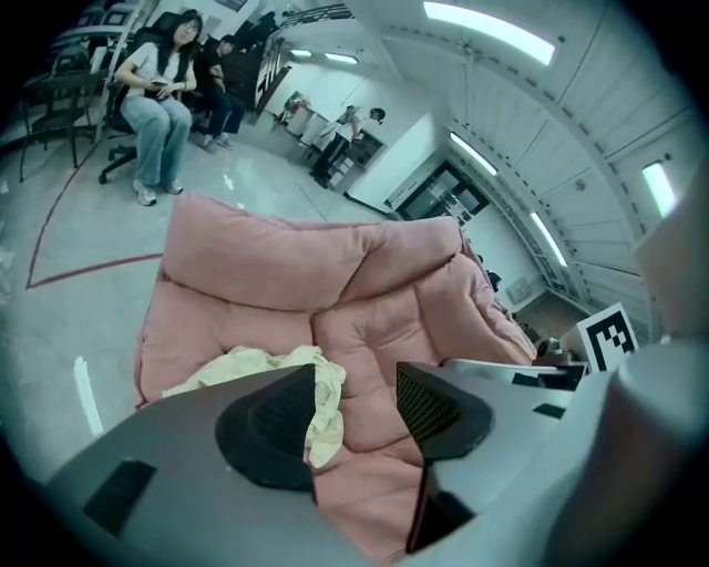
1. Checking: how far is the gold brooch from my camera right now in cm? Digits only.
No gold brooch in view.
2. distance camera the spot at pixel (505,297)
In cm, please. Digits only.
345.9
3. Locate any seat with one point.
(388,321)
